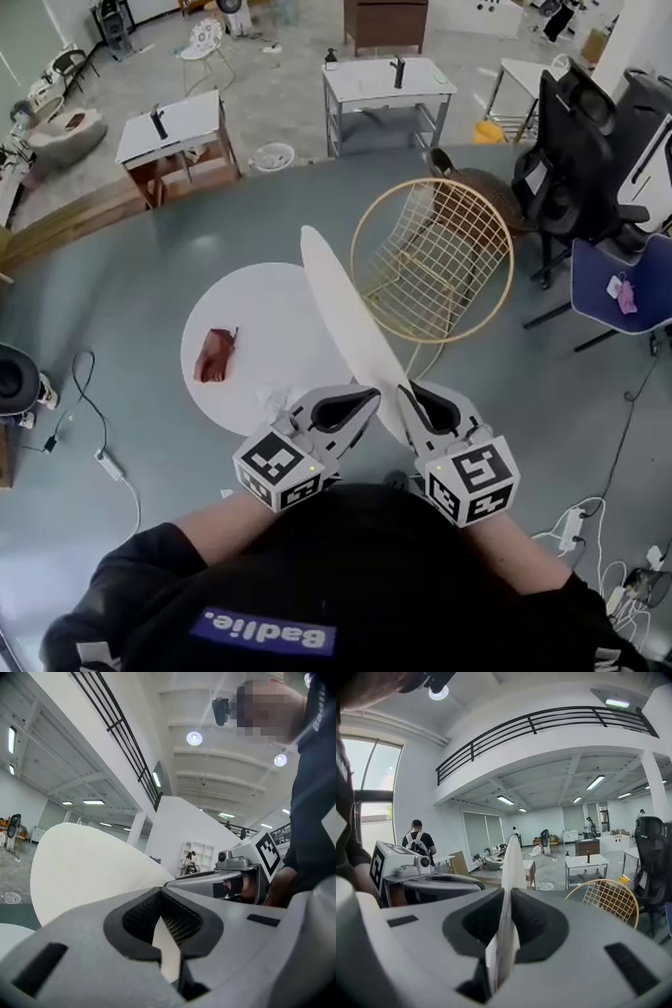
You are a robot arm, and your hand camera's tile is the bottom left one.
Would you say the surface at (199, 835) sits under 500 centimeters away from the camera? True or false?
True.
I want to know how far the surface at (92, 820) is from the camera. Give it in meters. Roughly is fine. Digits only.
5.73
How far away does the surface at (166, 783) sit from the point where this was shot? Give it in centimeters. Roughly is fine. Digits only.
492
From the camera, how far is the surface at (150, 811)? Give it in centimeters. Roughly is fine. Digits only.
339
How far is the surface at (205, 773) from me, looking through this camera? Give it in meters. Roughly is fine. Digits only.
4.76
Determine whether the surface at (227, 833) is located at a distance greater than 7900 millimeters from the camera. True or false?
False.
